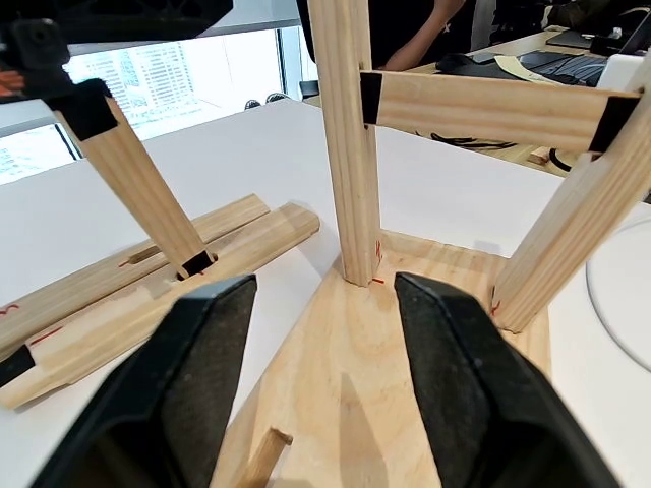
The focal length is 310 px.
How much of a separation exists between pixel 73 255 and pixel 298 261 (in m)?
0.210

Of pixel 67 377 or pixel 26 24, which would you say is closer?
pixel 26 24

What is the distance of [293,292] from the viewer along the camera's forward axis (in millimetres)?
241

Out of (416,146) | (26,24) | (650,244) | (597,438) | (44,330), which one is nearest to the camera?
(26,24)

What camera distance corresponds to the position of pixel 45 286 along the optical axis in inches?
9.28

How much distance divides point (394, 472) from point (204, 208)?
29.7cm

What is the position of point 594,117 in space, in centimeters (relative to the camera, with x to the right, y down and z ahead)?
(10.8, -5.8, 12.2)

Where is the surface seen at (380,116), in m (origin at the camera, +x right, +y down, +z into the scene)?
(0.030, -0.077, 0.162)

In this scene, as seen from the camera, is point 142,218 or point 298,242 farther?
point 298,242

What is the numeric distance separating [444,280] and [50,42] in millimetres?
226

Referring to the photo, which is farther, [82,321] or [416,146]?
[416,146]

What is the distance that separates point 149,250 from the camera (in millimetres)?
257

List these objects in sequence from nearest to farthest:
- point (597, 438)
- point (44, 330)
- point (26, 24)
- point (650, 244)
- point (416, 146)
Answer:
point (26, 24) → point (597, 438) → point (44, 330) → point (650, 244) → point (416, 146)

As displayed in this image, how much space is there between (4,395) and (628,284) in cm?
42.4

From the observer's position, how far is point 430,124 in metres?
0.153

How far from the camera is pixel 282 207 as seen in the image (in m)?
0.297

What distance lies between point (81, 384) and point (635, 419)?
32.2 centimetres

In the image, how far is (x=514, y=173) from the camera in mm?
360

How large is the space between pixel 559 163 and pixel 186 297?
471 mm

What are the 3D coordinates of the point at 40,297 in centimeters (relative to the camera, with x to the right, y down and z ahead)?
(-21.0, 2.5, 22.7)

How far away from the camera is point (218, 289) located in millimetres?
83

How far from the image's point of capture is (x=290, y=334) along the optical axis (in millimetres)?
183

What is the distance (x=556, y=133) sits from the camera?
0.130 metres
